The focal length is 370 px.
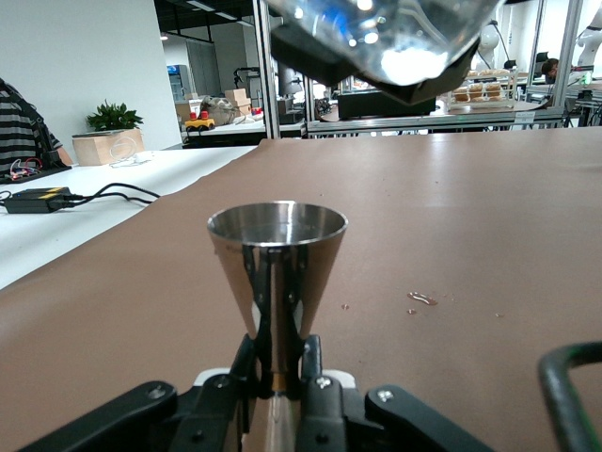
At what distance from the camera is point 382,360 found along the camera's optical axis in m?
0.268

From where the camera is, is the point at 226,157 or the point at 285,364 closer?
the point at 285,364

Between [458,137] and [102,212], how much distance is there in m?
1.000

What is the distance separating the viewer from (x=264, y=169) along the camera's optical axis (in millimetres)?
910

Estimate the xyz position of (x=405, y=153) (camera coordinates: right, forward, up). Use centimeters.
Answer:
(26.9, 95.9, 20.0)

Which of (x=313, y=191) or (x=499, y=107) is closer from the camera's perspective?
(x=313, y=191)

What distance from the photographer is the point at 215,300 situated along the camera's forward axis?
1.190ft

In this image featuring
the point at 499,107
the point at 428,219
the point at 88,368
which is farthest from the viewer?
the point at 499,107

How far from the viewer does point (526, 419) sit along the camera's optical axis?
8.40 inches

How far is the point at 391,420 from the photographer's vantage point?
0.100 meters

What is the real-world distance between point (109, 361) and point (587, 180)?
75.4 centimetres

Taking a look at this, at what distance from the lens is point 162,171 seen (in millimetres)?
1044

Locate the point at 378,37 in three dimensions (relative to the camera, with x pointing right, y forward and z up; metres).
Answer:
(0.036, 0.173, 0.092)

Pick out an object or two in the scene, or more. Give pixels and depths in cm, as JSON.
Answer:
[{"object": "metal cup", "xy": [277, 273], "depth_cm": 10.4}]

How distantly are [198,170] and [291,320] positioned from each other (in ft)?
3.152

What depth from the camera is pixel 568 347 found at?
0.265 m

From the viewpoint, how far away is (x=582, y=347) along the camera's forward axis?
0.863 ft

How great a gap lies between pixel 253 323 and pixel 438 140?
1.111 m
